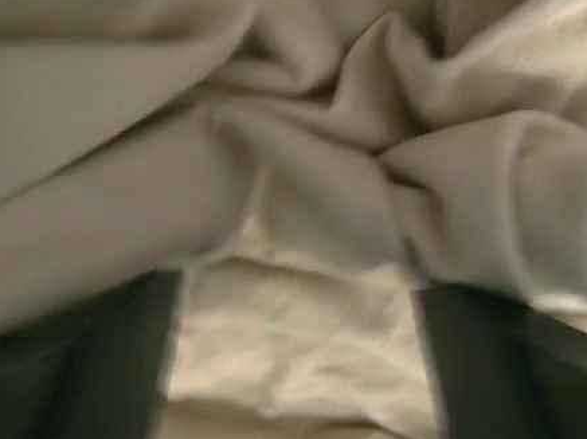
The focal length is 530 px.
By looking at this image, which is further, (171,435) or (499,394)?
(171,435)

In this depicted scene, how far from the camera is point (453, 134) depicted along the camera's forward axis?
0.335 ft

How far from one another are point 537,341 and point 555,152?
3.7 centimetres

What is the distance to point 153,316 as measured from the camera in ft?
0.404

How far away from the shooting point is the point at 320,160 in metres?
0.103

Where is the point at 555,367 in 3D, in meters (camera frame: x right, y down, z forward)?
(0.036, 0.020, 0.072)

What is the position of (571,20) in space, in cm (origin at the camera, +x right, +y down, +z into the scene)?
(5.2, -3.7, 9.5)

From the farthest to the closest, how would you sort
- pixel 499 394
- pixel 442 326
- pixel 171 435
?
pixel 171 435 → pixel 442 326 → pixel 499 394

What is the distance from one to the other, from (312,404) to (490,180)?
11.4cm

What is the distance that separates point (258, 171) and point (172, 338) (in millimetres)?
64

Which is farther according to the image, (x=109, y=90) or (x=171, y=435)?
(x=171, y=435)

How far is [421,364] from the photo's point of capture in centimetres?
16.1

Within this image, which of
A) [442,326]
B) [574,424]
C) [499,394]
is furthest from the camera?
[442,326]

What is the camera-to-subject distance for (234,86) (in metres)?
0.105

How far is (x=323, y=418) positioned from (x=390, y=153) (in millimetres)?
116

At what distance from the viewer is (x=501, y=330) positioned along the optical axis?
0.091m

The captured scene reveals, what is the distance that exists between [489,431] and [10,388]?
0.080 m

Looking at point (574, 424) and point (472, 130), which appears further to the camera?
point (472, 130)

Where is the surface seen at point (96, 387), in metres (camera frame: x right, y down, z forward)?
(-0.035, 0.030, 0.094)

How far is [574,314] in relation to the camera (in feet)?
0.345

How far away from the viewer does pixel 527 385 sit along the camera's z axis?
8.1cm

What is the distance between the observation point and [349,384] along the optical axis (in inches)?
6.96

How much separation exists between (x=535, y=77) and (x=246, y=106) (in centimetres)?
5.7
